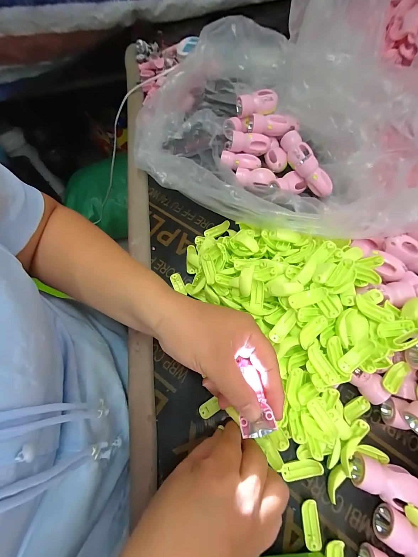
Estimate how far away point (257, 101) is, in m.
0.383
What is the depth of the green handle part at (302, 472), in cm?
25.6
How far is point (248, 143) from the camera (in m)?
0.389
